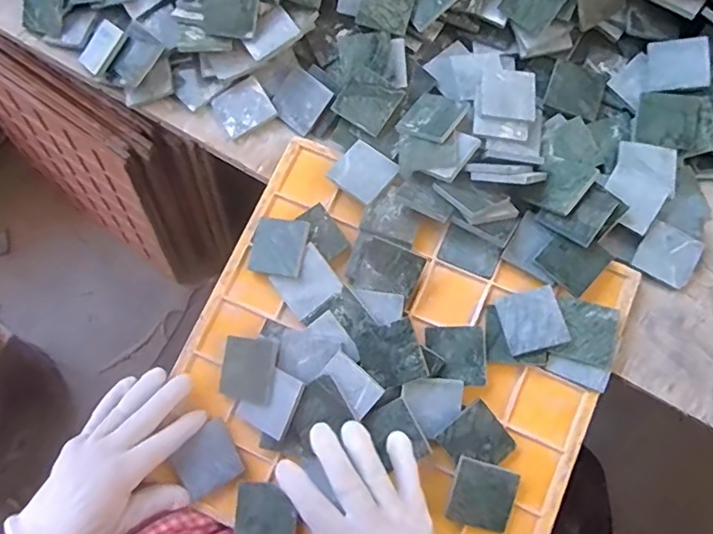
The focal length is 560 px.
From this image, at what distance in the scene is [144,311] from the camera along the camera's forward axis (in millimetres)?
1001

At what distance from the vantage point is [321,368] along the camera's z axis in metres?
0.455

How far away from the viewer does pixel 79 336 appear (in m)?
0.994

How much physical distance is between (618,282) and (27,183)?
1.093m

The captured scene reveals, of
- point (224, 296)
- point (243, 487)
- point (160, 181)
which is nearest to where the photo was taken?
point (243, 487)

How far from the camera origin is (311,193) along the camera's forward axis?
52.7cm

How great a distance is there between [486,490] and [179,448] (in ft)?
0.802

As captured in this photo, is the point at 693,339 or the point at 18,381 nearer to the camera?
the point at 693,339

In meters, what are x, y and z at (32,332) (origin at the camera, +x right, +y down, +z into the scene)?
(-0.570, 0.116, 0.987)

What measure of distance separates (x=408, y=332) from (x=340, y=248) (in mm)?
101

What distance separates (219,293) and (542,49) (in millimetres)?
380

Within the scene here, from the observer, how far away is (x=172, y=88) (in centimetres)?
55.6

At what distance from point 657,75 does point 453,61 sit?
0.188 m

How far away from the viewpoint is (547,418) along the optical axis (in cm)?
45.6

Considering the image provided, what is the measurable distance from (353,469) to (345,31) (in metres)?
0.405

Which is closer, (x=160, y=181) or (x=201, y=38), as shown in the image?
(x=201, y=38)

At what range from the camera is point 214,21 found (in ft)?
1.770

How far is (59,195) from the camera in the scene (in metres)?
1.108

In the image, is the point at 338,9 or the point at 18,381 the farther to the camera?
the point at 18,381

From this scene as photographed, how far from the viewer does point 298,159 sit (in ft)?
1.747

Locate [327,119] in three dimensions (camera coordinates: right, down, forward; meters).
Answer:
(-0.028, -0.142, 0.540)

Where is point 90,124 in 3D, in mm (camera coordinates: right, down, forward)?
(-341, -183, 720)

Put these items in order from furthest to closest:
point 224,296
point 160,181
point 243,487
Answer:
point 160,181, point 224,296, point 243,487
